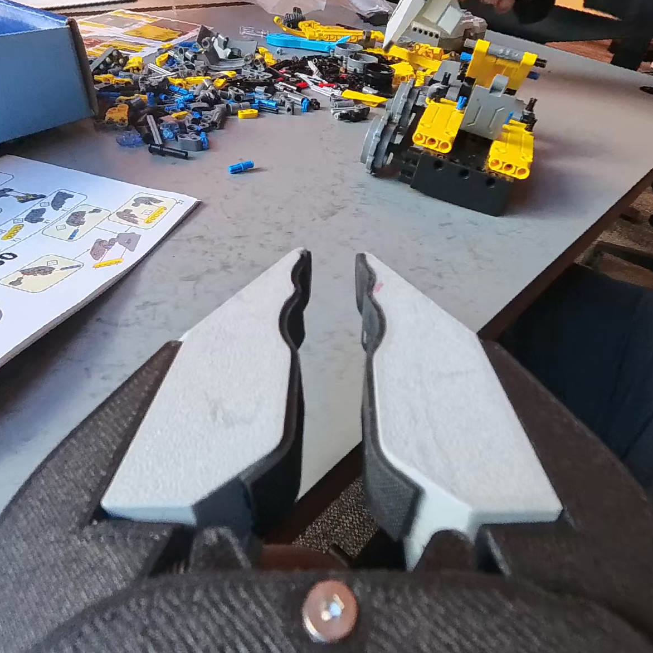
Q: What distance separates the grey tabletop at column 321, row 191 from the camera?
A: About 27.4 centimeters.
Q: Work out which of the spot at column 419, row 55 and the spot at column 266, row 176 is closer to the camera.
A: The spot at column 266, row 176.
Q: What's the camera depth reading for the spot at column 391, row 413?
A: About 8.0 centimeters.
